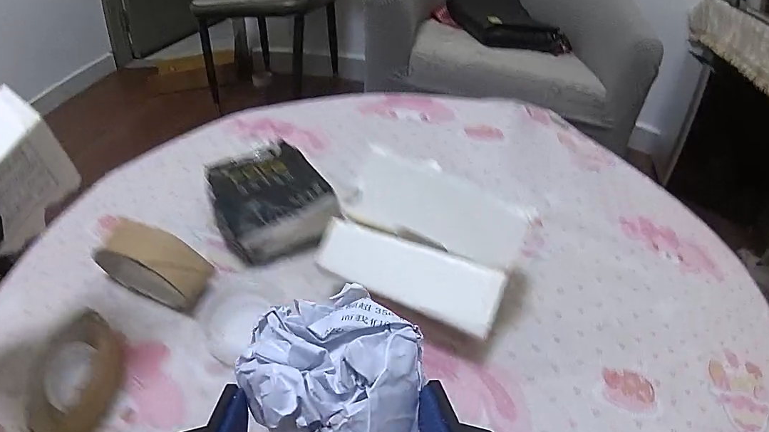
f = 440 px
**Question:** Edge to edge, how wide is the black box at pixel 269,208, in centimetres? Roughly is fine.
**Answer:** 6

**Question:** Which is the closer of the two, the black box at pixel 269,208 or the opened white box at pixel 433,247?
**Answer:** opened white box

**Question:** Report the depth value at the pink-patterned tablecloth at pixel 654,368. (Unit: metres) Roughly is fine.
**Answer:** 0.16

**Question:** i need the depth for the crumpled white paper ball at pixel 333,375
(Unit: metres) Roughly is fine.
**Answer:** 0.11

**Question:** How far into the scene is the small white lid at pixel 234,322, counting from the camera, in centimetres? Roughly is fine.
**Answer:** 19

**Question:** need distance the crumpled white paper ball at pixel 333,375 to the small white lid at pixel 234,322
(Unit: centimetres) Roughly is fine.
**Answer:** 9

